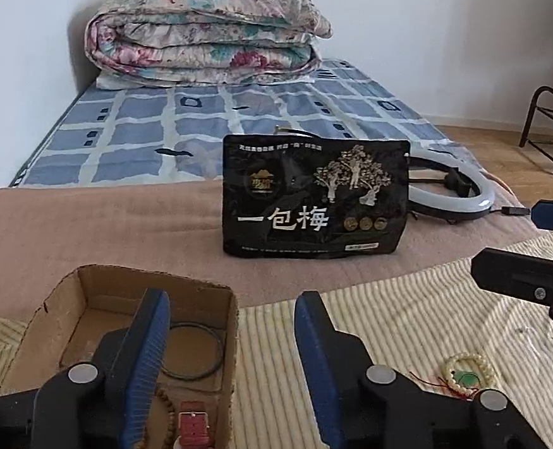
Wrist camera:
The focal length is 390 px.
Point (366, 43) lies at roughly 161 centimeters from the camera.
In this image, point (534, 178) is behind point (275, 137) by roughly 111 centimeters.
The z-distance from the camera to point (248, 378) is 35 centimeters.
